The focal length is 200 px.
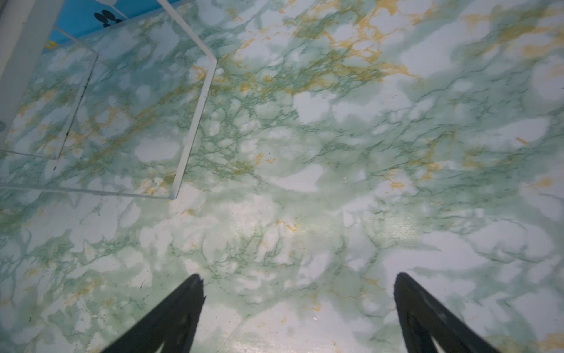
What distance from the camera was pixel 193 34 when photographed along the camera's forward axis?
0.256 meters

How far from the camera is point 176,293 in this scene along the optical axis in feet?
0.251

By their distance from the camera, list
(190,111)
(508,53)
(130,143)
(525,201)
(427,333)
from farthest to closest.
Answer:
(130,143), (190,111), (508,53), (525,201), (427,333)

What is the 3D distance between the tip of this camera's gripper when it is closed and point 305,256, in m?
0.127

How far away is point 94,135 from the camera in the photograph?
0.343 m

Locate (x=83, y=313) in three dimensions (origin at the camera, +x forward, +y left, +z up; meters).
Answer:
(0.279, 0.301, -0.186)

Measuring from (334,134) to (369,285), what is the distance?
154 mm

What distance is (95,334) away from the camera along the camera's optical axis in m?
0.268

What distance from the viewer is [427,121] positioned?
0.690 ft

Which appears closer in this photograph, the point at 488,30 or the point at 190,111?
the point at 488,30

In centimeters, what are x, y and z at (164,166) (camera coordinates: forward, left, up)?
(29.0, 19.5, 0.7)

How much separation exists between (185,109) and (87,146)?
7.95 inches

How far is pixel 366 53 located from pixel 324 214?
0.621 ft

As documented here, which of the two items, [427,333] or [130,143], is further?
[130,143]

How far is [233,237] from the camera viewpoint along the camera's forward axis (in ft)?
0.791

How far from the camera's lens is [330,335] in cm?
19.6

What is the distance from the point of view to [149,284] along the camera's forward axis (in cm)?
26.0

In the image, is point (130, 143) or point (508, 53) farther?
point (130, 143)

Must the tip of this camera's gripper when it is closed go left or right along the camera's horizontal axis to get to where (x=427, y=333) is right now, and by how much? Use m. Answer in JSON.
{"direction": "right", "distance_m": 0.050}

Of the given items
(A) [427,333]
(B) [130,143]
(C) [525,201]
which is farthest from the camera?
(B) [130,143]

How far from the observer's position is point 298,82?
0.258m

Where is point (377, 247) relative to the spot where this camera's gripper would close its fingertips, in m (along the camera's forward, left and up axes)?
(0.106, -0.082, -0.021)

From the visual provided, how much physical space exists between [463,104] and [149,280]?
423 millimetres

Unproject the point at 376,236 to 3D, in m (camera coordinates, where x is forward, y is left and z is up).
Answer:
(0.202, -0.081, -0.062)

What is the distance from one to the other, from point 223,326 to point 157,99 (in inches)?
12.72

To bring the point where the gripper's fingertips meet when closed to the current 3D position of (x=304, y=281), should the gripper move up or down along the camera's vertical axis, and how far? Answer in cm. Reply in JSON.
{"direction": "down", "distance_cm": 6.0}

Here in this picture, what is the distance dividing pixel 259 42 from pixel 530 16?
30.9 centimetres
